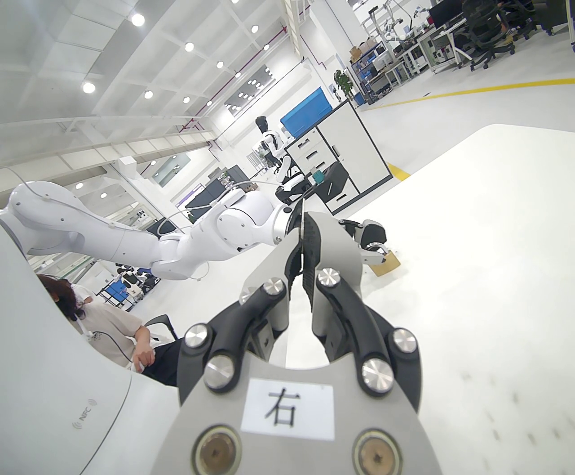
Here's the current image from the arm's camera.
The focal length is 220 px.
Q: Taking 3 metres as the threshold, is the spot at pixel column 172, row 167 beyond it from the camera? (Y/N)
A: Y.
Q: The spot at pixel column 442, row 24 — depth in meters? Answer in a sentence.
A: The camera is separated from the spot at pixel column 442, row 24 by 3.23 metres.
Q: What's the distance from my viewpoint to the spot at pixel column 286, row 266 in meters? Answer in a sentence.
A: The z-distance from the camera to the spot at pixel column 286, row 266 is 0.10 metres.
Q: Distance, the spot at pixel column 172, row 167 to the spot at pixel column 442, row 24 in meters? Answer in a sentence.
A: As the crow flies, the spot at pixel column 172, row 167 to the spot at pixel column 442, row 24 is 6.27 metres.
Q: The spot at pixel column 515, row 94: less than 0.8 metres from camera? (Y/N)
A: N.
